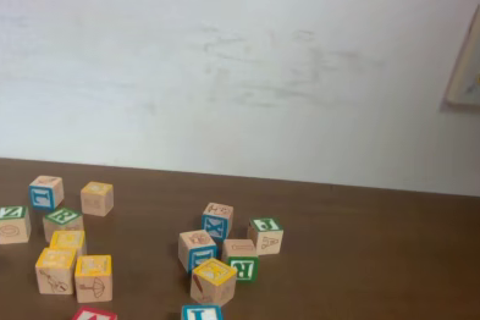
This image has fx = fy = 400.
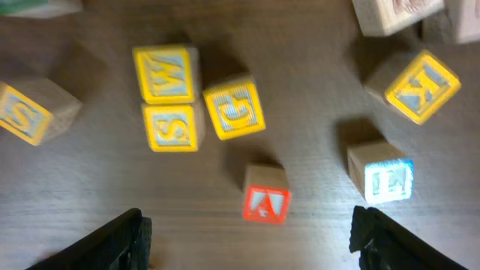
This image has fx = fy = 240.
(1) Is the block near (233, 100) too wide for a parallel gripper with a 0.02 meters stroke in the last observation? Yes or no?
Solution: Yes
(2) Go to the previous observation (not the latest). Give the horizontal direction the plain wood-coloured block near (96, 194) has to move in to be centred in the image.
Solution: right
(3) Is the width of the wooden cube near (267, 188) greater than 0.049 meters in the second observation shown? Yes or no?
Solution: No
